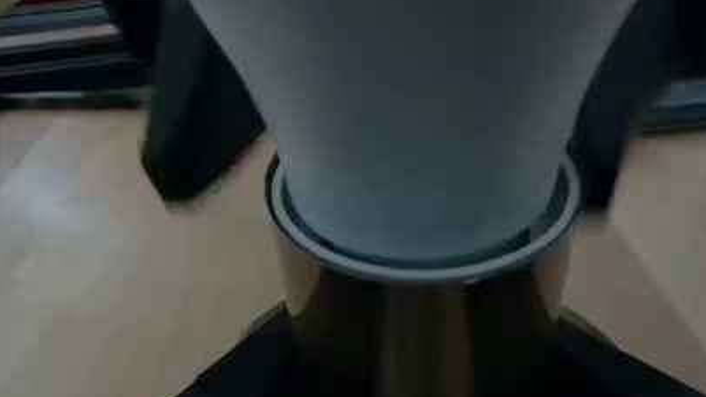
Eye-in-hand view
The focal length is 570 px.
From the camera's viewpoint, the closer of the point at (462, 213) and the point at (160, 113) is the point at (462, 213).
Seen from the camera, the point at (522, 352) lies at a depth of 3.0 inches.
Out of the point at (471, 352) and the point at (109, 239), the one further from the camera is the point at (109, 239).
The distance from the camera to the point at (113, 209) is 11.0 inches.
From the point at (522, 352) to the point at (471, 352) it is 0.4 inches.
